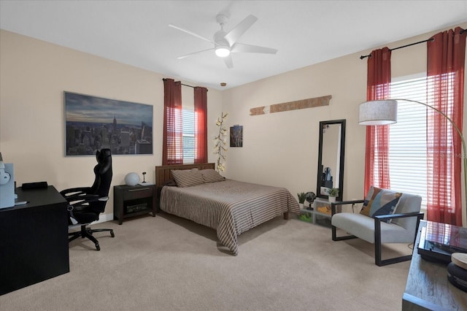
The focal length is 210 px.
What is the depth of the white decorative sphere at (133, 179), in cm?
399.6
